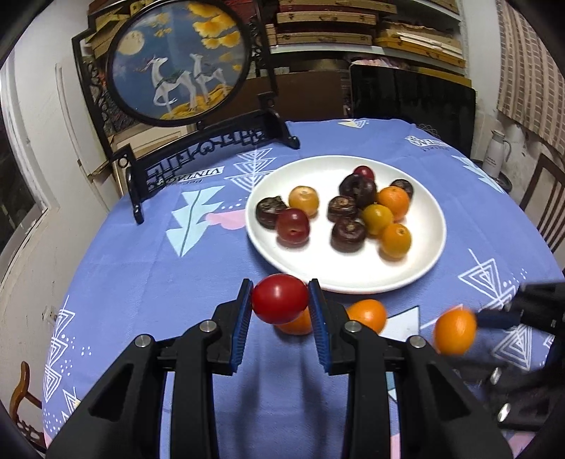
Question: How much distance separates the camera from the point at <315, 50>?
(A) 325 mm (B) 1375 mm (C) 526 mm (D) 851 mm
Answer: (D)

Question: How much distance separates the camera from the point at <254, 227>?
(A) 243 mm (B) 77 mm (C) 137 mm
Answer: (A)

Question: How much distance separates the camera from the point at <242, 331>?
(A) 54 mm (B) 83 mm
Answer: (B)

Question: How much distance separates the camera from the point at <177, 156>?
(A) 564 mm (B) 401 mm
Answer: (B)

